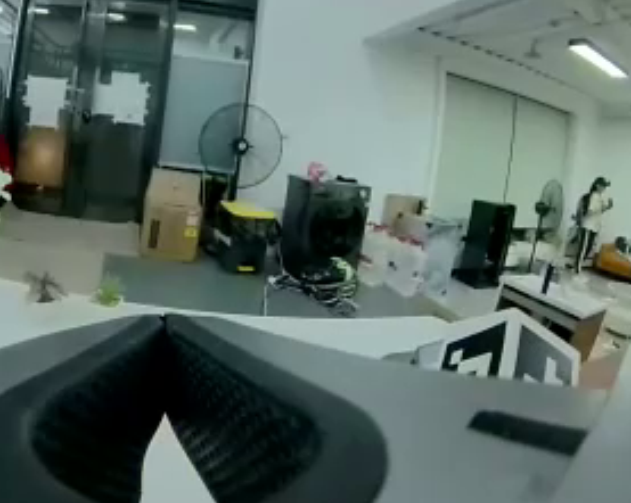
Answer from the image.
From the camera, how far is the spot at (456,271)? I need it in centimetres. Number only.
Answer:
567
From the camera, how far is the spot at (192,169)? I need it in centimetres. Number only.
Answer:
381
From the camera, how far is the spot at (329,99)? I need it in centimetres. Number only.
Answer:
397
From the camera, how far is the spot at (215,240)? I need it in centimetres. Number only.
Answer:
340
